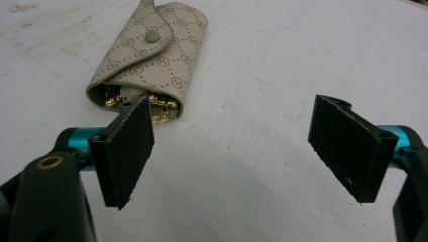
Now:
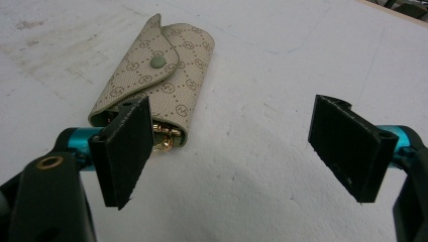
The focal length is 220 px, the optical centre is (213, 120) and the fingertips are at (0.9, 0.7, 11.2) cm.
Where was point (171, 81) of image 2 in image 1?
[166, 55]
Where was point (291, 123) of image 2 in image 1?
[284, 96]
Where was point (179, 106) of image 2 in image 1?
[174, 78]
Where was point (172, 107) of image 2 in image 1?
[167, 79]
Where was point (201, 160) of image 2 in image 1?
[197, 131]
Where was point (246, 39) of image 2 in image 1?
[239, 19]
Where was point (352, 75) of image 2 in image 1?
[344, 51]
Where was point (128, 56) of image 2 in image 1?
[123, 33]
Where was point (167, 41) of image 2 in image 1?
[161, 18]
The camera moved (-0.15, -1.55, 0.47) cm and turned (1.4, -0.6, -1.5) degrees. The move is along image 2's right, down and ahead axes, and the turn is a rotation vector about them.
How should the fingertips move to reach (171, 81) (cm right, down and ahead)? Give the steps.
Same point in image 1: (166, 55)
Lens distortion: small
With the camera's turn undone = (166, 55) rotated by (-1.4, 0.6, 1.5) degrees = (170, 60)
Shift in y = 60 - 81 = -21 px
Pixels from centre = 60 - 120 = -60 px
Depth = (focal length · move down - pixels from centre · move ahead) / shift = (220 · (-1.55) - (-60) · 0.47) / (-21) = (-341 - (-28.2)) / (-21) = -312.8 / (-21) = 14.9 cm
Right of the camera = (x - centre x) · depth / focal length = (171 - 213) · 14.9 / 220 = -2.8 cm
Down from the camera = (y - centre y) · depth / focal length = (81 - 120) · 14.9 / 220 = -2.6 cm
From the fingertips = (right, down, depth) - fingertips = (-2.8, -2.6, 14.9) - (0.9, 0.7, 11.2) = (-3.7, -3.3, 3.7) cm
Between the fingers? no
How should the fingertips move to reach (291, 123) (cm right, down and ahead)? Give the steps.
Same point in image 1: (284, 96)
Lens distortion: small
With the camera's turn undone = (284, 96) rotated by (-1.4, 0.6, 1.5) degrees = (287, 103)
Shift in y = 103 - 123 = -20 px
Pixels from centre = 103 - 120 = -17 px
Depth = (focal length · move down - pixels from centre · move ahead) / shift = (220 · (-1.55) - (-17) · 0.47) / (-20) = (-341 - (-7.99)) / (-20) = -333.01 / (-20) = 16.7 cm
Right of the camera = (x - centre x) · depth / focal length = (291 - 213) · 16.7 / 220 = 5.9 cm
Down from the camera = (y - centre y) · depth / focal length = (123 - 120) · 16.7 / 220 = 0.2 cm
From the fingertips = (right, down, depth) - fingertips = (5.9, 0.2, 16.7) - (0.9, 0.7, 11.2) = (5.0, -0.5, 5.5) cm
Between the fingers? no
